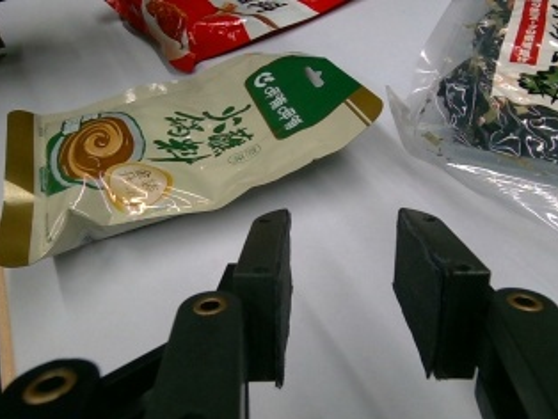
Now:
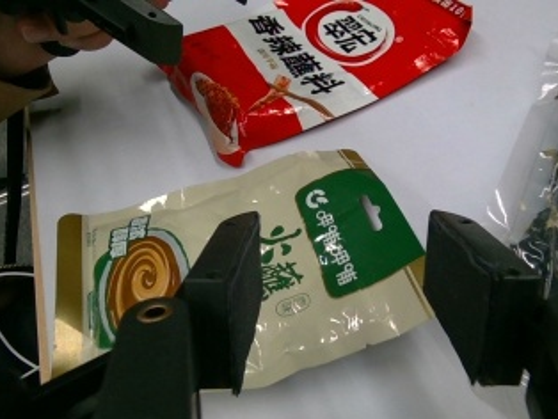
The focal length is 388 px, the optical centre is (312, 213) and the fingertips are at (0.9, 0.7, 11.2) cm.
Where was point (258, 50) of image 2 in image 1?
out of view
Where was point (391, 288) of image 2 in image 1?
[333, 118]
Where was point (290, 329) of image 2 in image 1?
[242, 171]
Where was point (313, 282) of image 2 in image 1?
[263, 135]
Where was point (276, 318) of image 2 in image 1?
[228, 166]
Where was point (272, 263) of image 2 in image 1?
[225, 132]
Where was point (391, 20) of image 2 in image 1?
out of view
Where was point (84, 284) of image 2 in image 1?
[36, 163]
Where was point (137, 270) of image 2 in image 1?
[90, 137]
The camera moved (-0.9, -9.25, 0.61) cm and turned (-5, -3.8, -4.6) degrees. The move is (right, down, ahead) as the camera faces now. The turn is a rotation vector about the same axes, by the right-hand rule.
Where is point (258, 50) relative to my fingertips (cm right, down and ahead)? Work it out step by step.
Same point in image 1: out of view, so can't triangulate
Depth by eye ≈ 29.3 cm
Right of the camera = (x - centre x) × depth / focal length = (258 - 312) × 29.3 / 388 = -4.1 cm
Down from the camera = (y - centre y) × depth / focal length = (50 - 213) × 29.3 / 388 = -12.3 cm
Offset = (right, down, depth) - fingertips = (-4.1, -12.3, 29.3) - (0.9, 0.7, 11.2) = (-5.0, -13.0, 18.1) cm
If I closed now, would that point be between the fingertips? no
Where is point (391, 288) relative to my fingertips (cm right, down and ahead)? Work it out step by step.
Same point in image 1: (333, 118)
Lens distortion: small
Corrected for the turn = (333, 118) rotated by (5, 3.8, 4.6) degrees = (369, 84)
Shift in y = 84 - 288 = -204 px
Pixels from centre = 84 - 213 = -129 px
Depth = (focal length × move down - pixels from centre × move ahead) / shift = (388 × (-9.25) - (-129) × 0.61) / (-204) = (-3589 - (-78.69)) / (-204) = -3510.31 / (-204) = 17.2 cm
Right of the camera = (x - centre x) × depth / focal length = (391 - 312) × 17.2 / 388 = 3.5 cm
Down from the camera = (y - centre y) × depth / focal length = (288 - 213) × 17.2 / 388 = 3.3 cm
Offset = (right, down, depth) - fingertips = (3.5, 3.3, 17.2) - (0.9, 0.7, 11.2) = (2.6, 2.6, 6.0) cm
If I closed now, would that point be between the fingertips? no
